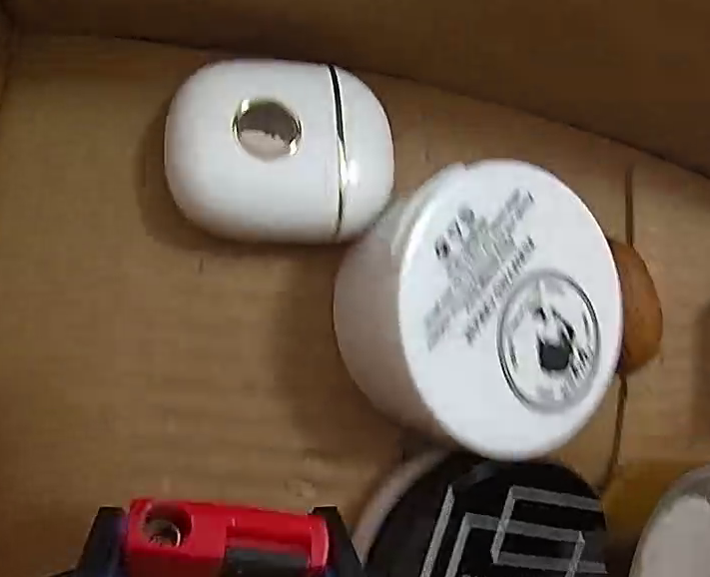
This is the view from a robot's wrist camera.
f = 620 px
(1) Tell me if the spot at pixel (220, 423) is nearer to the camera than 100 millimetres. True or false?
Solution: False
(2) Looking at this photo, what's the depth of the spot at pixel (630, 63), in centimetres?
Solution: Roughly 15 centimetres.
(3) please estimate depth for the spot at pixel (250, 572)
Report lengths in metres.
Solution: I'd estimate 0.09 metres.
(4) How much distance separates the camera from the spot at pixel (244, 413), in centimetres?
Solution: Around 15 centimetres.
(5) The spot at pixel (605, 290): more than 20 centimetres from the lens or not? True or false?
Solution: False
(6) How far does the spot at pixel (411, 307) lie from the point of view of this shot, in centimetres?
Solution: Its depth is about 12 centimetres.
